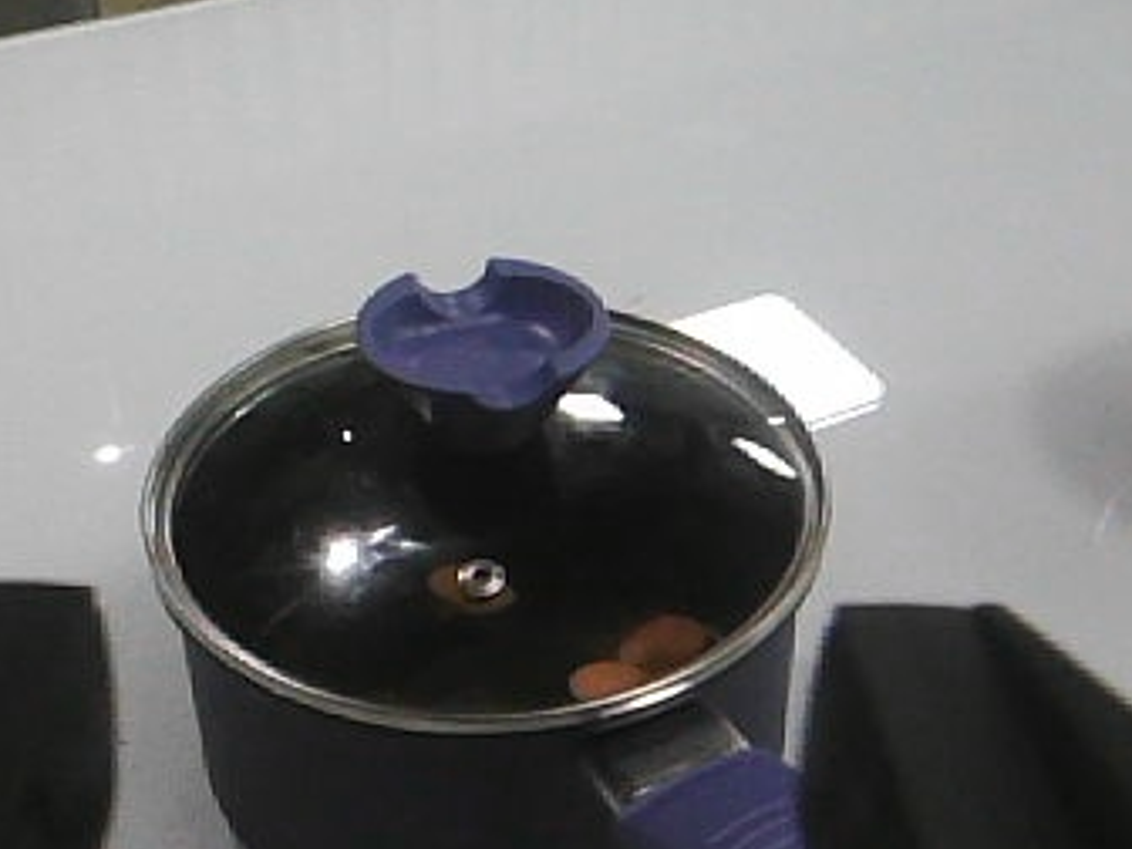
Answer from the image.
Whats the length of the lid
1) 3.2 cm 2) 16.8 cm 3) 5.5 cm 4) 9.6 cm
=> 2
